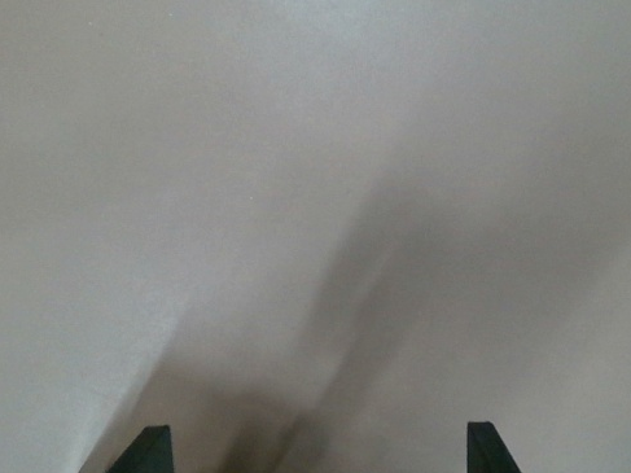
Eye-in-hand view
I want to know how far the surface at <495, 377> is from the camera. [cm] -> 50.9cm.
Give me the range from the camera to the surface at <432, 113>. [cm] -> It's about 44.0cm away.
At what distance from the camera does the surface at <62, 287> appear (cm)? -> Approximately 49.8cm.
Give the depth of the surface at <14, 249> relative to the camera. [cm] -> Approximately 48.9cm.
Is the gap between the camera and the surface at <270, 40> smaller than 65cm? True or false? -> true
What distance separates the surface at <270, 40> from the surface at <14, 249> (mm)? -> Approximately 307mm.
